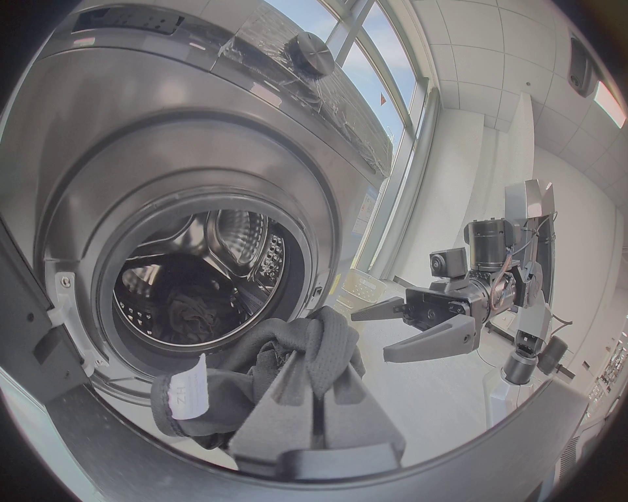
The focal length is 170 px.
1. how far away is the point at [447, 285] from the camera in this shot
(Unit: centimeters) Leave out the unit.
14.6
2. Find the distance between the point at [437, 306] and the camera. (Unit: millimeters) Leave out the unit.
146
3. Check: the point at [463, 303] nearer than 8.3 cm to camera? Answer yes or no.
No
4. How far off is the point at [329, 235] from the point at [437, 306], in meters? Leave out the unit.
0.207
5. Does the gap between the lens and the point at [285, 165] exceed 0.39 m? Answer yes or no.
No
